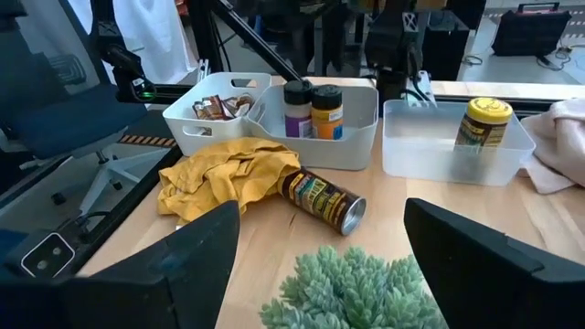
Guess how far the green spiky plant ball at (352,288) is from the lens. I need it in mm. Roughly 161 millimetres.
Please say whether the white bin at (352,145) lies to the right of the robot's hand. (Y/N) Y.
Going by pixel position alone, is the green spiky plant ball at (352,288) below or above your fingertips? Below.
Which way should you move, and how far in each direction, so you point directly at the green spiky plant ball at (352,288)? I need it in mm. Right by 23 millimetres and down by 64 millimetres.
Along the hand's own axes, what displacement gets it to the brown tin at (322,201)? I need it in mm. Right by 26 millimetres, down by 112 millimetres and forward by 223 millimetres.
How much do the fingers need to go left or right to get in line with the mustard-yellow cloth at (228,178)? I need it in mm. Left by 89 millimetres.
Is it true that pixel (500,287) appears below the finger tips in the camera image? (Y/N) Y.
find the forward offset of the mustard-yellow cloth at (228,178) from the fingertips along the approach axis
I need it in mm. Roughly 250 millimetres.
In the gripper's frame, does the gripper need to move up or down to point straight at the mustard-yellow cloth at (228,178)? Down.
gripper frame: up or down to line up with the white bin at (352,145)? Down.
